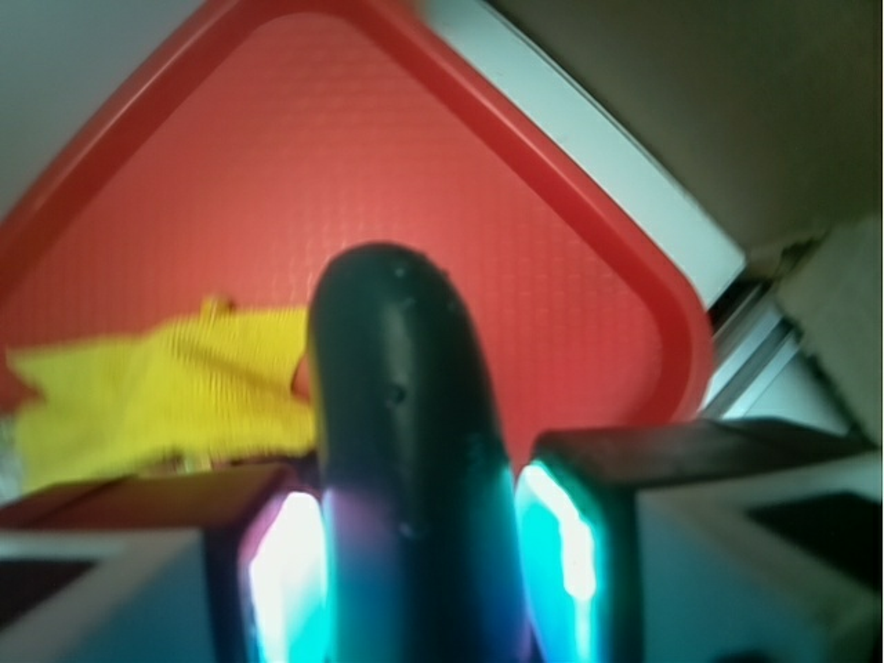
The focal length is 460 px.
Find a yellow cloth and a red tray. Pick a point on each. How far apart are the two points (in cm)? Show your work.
Yellow cloth: at (195, 390), depth ≈ 16.3 cm
Red tray: at (290, 131), depth ≈ 21.9 cm
Gap in the image plane ≈ 12.1 cm
Depth gap = 21.9 - 16.3 = 5.6 cm
Total distance = √(gap in the image plane² + depth gap²) = √(12.1² + 5.6²) = 13.3 cm
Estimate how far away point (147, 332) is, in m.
0.217
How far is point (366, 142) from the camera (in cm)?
22.1
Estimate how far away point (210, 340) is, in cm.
18.5
